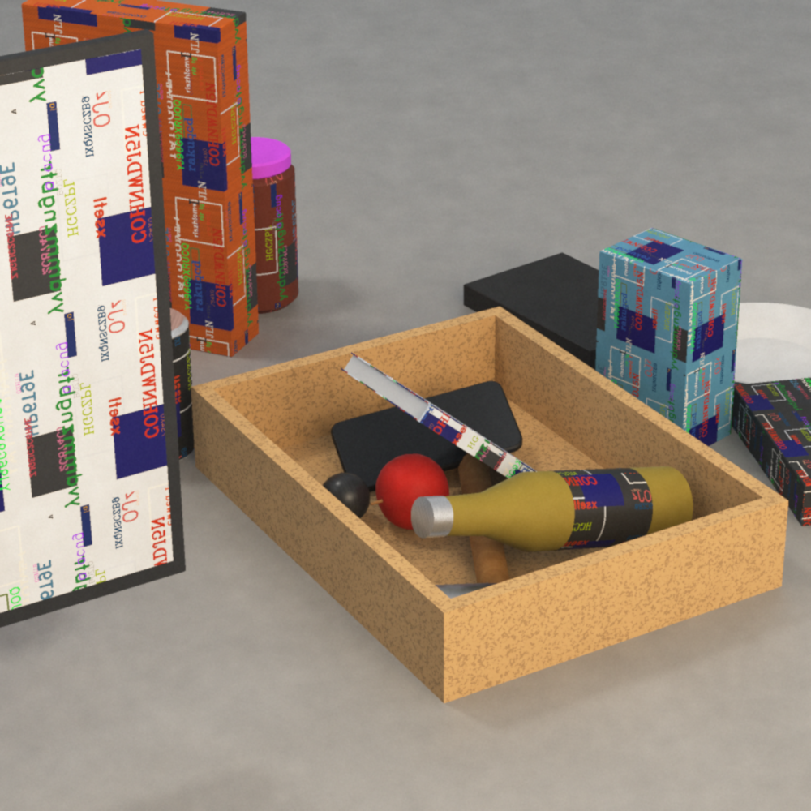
Input: In this picture, how far from the camera is the box at pixel x=671, y=328 (centimeters)? Just the number.
Output: 188
Input: From where this photo was taken, how far away is the phone at pixel x=406, y=435 (centimeters)? Just the number.
Output: 189
Input: How far apart, point to point, are the bottle at pixel x=562, y=508 and the point at x=417, y=266 (centimeters)? Just the number.
Output: 63
Input: Distance of the point at x=525, y=671 from the lens (centimeters)? Just the number.
Output: 164
Input: The point at x=803, y=353 nearer to the lens than the point at x=136, y=491?
Output: No.
Input: What's the 3D distance the box at pixel x=671, y=328 to the point at x=525, y=671 (centimeters)? Just the number.
Output: 37
Input: Is the book at pixel x=435, y=418 nearer to the camera than the point at x=563, y=53, or the other way round?
Output: book at pixel x=435, y=418
Input: Let me know whether the bottle at pixel x=562, y=508 is farther from the camera than 250 centimetres.
Output: No.
